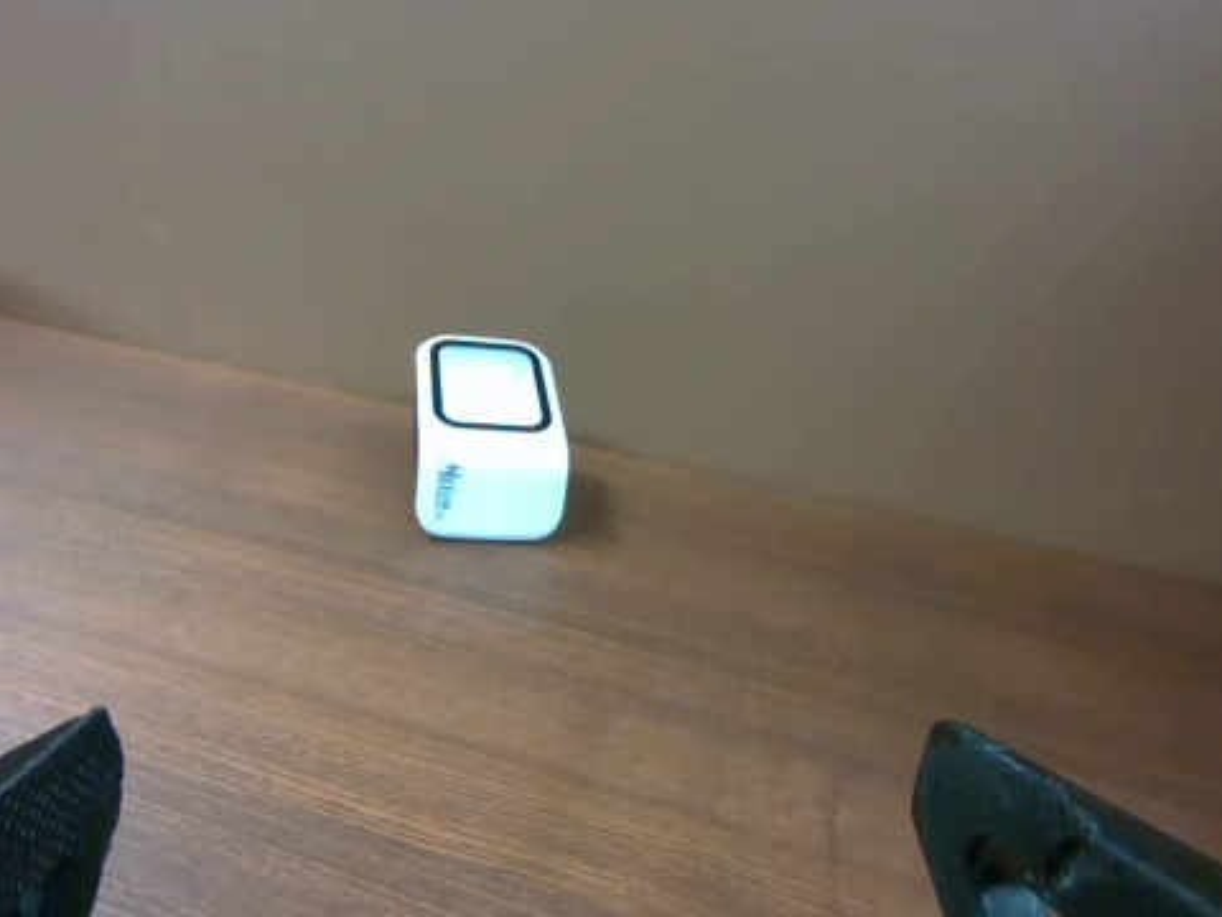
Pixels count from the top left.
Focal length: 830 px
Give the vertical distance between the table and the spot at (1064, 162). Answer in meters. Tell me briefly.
It's 0.250 meters up.

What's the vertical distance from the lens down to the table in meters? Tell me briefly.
It's 0.259 meters up.

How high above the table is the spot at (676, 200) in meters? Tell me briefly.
Its height is 0.189 meters.

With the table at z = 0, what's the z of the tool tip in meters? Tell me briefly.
The tips are 0.187 meters up.

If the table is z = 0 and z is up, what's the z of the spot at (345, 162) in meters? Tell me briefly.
Its height is 0.176 meters.

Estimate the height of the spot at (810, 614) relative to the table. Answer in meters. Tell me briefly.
Its height is 0.000 meters.

